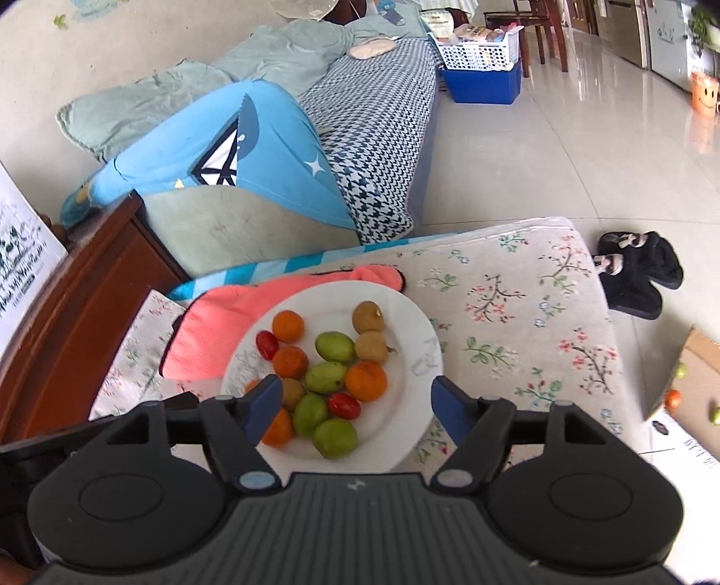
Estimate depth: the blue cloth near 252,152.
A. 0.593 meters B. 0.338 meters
B. 0.338 meters
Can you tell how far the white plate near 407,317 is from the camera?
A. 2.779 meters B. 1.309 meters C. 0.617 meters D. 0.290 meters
D. 0.290 meters
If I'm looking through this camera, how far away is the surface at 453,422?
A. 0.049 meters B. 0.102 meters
B. 0.102 meters
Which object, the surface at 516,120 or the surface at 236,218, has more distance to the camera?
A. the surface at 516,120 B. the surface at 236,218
A. the surface at 516,120
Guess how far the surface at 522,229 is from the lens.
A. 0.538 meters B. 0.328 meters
B. 0.328 meters
